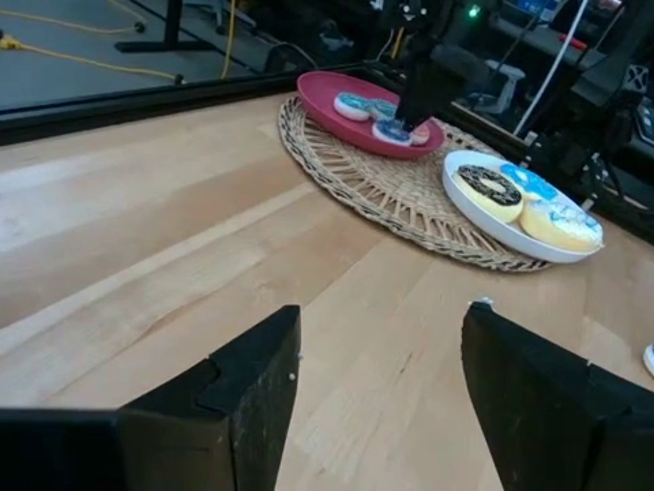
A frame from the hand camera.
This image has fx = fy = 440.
- Which one's further back, the point at (226, 38) or the point at (643, 318)?
- the point at (226, 38)
- Depth-wise, the point at (312, 225) or the point at (519, 213): which comes first?
- the point at (312, 225)
- Checking: how far is the point at (61, 134) from my camera right now (cm)?
- 34.4 centimeters
- Of the point at (380, 210) and the point at (532, 126), is the latter farther from the camera? Yes or no?
- yes
- If you measured straight from the point at (226, 38) to the point at (532, 126) with a ruler, what would you get (cm)?
- 285.1 centimeters
